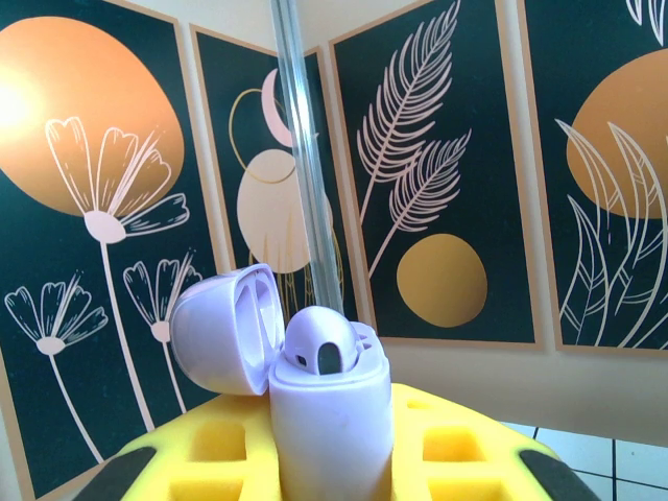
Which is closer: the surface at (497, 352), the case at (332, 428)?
the case at (332, 428)
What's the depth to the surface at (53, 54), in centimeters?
51.3 centimeters
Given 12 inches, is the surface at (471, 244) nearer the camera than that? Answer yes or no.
no
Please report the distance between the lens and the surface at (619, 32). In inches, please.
22.6 inches
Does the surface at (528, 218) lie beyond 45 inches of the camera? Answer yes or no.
no
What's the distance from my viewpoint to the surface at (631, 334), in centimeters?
62.3 centimeters
